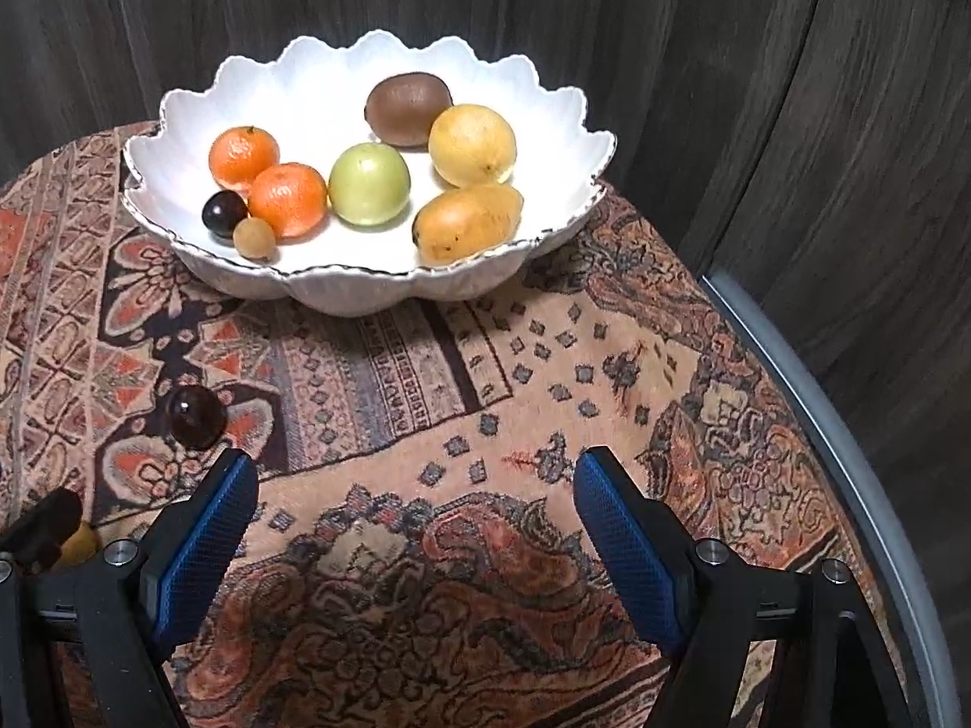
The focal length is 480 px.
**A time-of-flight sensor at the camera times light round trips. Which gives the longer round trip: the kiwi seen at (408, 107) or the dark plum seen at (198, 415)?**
the kiwi

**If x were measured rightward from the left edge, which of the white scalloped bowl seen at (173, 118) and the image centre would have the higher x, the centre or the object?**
the centre

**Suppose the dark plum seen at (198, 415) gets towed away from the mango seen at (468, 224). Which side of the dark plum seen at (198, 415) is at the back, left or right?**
right

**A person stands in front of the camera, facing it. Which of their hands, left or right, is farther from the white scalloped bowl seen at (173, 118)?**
left

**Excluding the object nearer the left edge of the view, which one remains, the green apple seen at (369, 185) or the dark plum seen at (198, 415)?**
the green apple

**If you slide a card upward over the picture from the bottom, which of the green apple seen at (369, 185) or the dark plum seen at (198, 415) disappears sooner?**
the dark plum

